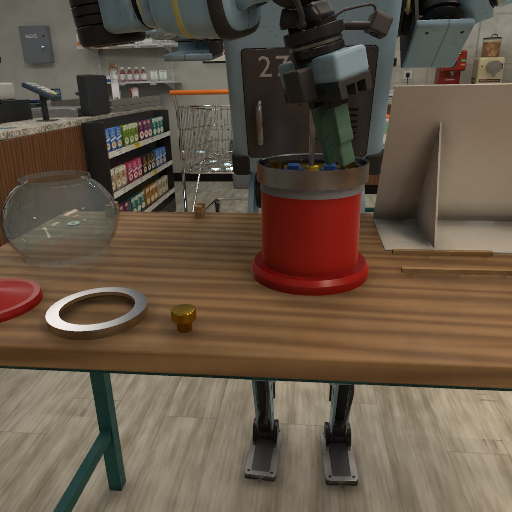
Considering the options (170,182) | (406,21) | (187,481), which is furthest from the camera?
(170,182)

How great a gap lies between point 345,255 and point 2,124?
2310 mm

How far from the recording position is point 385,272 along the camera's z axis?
0.704m

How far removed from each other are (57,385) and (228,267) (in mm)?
1318

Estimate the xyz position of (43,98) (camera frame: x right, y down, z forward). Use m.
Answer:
(-1.135, -0.841, 2.478)

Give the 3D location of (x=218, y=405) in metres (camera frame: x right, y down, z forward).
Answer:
(-0.131, 0.522, 1.620)

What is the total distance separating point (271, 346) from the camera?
1.682 feet

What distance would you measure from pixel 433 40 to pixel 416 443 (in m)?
1.144

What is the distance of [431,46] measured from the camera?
893 millimetres

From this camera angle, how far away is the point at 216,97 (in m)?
5.007

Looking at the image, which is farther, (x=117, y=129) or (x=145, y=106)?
(x=145, y=106)

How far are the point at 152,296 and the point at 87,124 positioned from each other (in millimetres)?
2294

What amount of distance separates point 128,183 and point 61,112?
1.916 ft

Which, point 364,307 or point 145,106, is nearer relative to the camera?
point 364,307

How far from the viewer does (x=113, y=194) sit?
108.94 inches

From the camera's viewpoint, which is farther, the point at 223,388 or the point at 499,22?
the point at 499,22

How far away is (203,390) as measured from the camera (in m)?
1.700

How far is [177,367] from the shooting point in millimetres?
510

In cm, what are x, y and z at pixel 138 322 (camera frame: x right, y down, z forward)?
(-14.3, 8.1, 56.6)

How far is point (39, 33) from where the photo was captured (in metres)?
4.875

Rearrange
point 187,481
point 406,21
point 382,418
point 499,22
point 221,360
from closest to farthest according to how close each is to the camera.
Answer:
1. point 221,360
2. point 406,21
3. point 187,481
4. point 382,418
5. point 499,22

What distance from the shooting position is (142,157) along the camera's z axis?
3354 mm

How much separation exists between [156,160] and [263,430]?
274.7 centimetres
